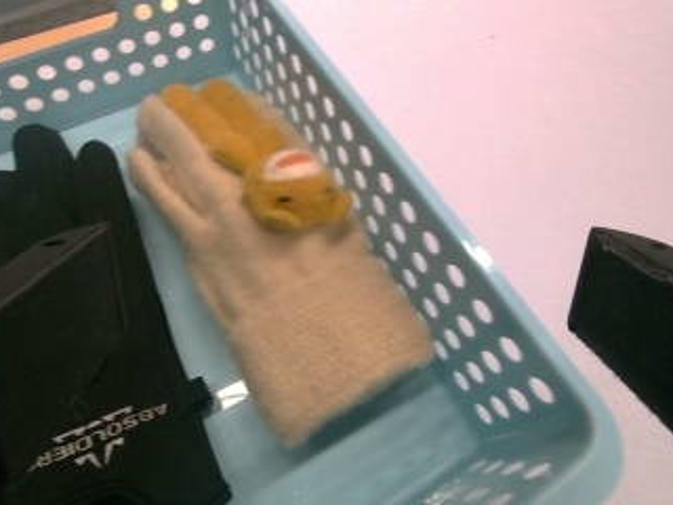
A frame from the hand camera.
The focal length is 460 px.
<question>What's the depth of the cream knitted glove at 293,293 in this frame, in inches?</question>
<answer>Approximately 7.2 inches.</answer>
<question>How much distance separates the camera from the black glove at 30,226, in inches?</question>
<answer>Approximately 7.5 inches.</answer>
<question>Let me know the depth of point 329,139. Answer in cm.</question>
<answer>Approximately 20.8 centimeters.</answer>
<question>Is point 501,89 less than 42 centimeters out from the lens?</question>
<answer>Yes.</answer>
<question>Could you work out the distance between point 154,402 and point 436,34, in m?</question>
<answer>Approximately 0.298 meters.</answer>
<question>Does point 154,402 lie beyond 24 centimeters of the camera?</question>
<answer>No.</answer>
